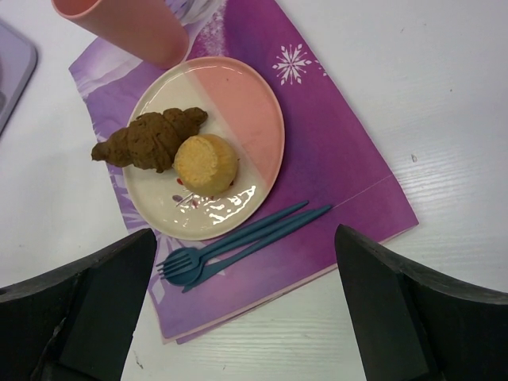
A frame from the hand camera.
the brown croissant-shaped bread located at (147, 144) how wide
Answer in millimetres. 65
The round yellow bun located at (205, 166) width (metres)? 0.062
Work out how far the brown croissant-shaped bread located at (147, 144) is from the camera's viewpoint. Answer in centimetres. 31.7
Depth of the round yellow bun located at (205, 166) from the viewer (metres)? 0.305
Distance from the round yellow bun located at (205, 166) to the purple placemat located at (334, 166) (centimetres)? 12.4
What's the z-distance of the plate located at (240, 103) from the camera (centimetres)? 34.0
